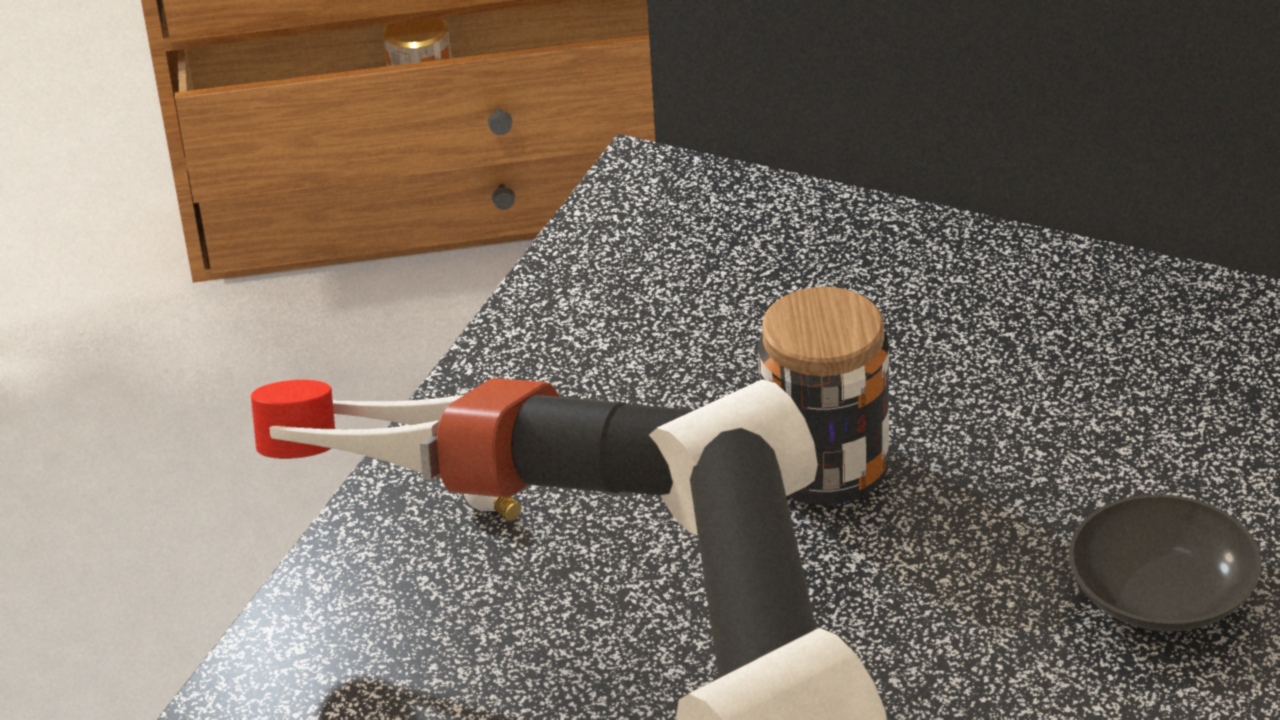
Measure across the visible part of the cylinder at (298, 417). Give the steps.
Physical span ≈ 5.0 cm
Edge pixels: (253, 422), (333, 415)
Apparent span = √((333 - 253)² + (422 - 415)²) = 80 px
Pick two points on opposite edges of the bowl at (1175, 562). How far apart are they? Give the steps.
Physical span ≈ 11.9 cm
Edge pixels: (1070, 562), (1261, 562)
Apparent span = 1261 - 1070 = 191 px
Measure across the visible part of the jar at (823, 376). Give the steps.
Physical span ≈ 14.4 cm
Edge pixels: (823, 287), (823, 504)
Apparent span = 504 - 287 = 217 px
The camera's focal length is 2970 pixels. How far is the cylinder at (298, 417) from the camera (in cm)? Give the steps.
Distance = focal length × physical span / apparent span = 2970 × 5.0 / 80 = 185.6 cm
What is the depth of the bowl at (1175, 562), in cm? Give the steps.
Distance = focal length × physical span / apparent span = 2970 × 11.9 / 191 = 185.0 cm
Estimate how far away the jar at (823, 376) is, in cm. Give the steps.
Distance = focal length × physical span / apparent span = 2970 × 14.4 / 217 = 197.1 cm
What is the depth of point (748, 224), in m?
2.224
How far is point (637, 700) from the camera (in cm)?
184.4
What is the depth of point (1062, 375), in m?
2.068
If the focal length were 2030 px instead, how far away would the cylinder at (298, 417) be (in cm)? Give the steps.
Distance = focal length × physical span / apparent span = 2030 × 5.0 / 80 = 126.9 cm
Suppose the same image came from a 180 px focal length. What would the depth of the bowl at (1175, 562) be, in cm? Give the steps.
Distance = focal length × physical span / apparent span = 180 × 11.9 / 191 = 11.2 cm
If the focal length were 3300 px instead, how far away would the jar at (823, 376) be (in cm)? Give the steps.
Distance = focal length × physical span / apparent span = 3300 × 14.4 / 217 = 219.0 cm
